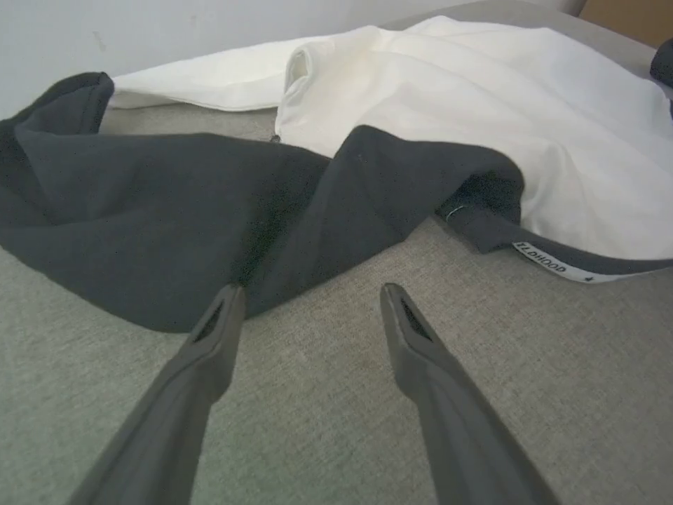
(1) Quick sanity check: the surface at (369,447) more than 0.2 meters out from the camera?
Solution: no
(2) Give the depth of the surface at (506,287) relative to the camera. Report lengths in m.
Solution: Somewhere near 0.166 meters.
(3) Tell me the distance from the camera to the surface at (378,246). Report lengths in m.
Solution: It's about 0.173 meters away.
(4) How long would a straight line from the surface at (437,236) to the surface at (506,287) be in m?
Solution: ~0.041 meters
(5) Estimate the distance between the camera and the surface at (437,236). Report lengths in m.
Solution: About 0.182 meters.
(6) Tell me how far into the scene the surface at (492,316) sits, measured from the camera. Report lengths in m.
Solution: Depth: 0.156 meters.
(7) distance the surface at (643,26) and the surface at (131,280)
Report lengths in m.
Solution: 1.075 meters or so.
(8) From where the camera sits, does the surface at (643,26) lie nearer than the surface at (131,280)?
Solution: no
